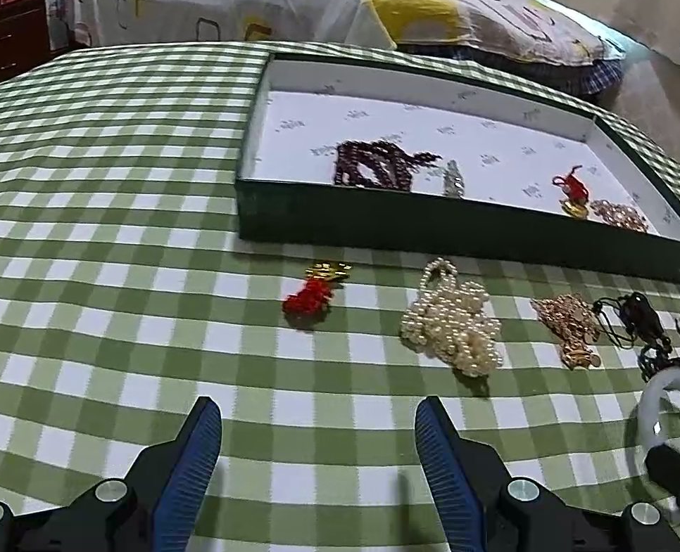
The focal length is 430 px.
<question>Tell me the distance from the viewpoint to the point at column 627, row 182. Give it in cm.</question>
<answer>33.0 centimetres</answer>
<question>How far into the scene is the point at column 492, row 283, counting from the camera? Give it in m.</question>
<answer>0.213 metres</answer>
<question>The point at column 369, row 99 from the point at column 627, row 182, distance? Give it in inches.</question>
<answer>9.8 inches</answer>
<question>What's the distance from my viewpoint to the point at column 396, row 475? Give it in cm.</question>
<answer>13.6 centimetres</answer>
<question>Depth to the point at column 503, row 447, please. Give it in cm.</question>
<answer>14.8 centimetres</answer>
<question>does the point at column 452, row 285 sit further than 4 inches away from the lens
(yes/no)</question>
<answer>yes</answer>
